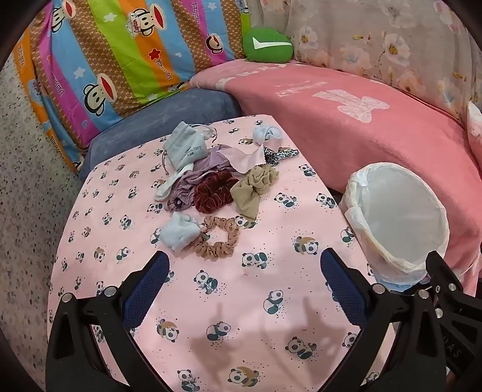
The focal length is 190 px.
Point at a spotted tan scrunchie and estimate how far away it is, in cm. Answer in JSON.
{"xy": [221, 249], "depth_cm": 24.6}
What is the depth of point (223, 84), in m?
0.75
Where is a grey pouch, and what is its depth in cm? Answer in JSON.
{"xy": [184, 146], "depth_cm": 32.5}
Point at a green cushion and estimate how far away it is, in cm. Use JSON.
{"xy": [263, 45], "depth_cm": 92.1}
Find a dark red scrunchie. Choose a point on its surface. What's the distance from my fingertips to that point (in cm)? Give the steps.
Where the fingertips would meet: pixel (244, 246), depth ≈ 13.1 cm
Dark red scrunchie: pixel (211, 195), depth ≈ 30.5 cm
Forward = object depth − fingertip depth = 30.5 − 13.1 = 17.4 cm
Right of the fingertips ≈ -5.6 cm
Down from the fingertips ≈ -3.9 cm
Total distance = √(forward² + right² + down²) = √(17.4² + (-5.6)² + (-3.9)²) = 18.7 cm
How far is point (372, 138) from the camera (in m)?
0.36
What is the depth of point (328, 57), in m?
0.82
